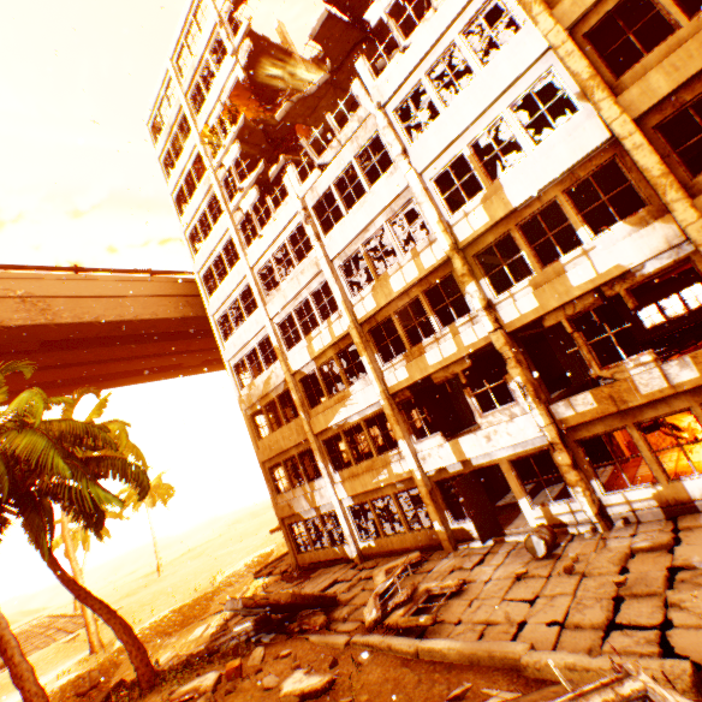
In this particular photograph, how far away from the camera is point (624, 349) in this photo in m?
21.3

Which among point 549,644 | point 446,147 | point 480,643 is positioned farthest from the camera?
point 446,147

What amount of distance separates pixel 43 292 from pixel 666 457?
92.7 ft

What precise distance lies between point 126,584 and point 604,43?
61.5m

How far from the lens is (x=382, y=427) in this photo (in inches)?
1101

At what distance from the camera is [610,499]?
10.0 metres

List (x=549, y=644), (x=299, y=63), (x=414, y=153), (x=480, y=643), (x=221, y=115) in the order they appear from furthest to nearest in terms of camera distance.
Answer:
(x=299, y=63) → (x=221, y=115) → (x=414, y=153) → (x=480, y=643) → (x=549, y=644)

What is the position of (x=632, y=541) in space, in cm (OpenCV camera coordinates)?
(638, 429, 867)

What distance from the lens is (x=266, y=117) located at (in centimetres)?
2270

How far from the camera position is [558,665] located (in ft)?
20.0

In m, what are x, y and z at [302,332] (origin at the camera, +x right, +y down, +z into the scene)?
(-2.22, -0.88, 17.74)

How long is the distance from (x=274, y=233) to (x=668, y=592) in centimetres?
1756

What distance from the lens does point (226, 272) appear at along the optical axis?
82.1 feet

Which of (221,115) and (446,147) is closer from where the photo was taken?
(446,147)

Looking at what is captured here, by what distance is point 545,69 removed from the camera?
9802 mm

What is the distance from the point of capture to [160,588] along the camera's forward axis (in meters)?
33.8

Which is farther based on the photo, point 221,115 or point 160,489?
point 160,489

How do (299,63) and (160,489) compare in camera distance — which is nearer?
(299,63)

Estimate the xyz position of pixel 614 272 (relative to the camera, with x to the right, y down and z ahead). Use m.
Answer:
(6.47, -1.94, 9.21)

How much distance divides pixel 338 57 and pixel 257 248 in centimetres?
939

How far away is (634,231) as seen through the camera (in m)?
8.96

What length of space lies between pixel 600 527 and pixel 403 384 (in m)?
6.95

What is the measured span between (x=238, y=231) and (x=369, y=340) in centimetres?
1043
